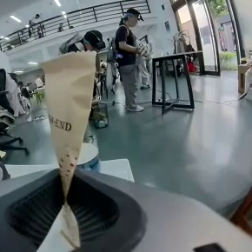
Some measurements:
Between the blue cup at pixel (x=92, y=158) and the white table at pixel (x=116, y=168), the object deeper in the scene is the white table.
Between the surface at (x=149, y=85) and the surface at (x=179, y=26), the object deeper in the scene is the surface at (x=179, y=26).
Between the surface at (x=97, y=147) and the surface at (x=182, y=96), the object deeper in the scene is the surface at (x=182, y=96).
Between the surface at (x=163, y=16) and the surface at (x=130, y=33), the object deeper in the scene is the surface at (x=163, y=16).
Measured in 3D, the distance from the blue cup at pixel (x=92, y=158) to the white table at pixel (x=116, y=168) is 0.4 ft.
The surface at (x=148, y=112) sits 6.6 ft from the camera.
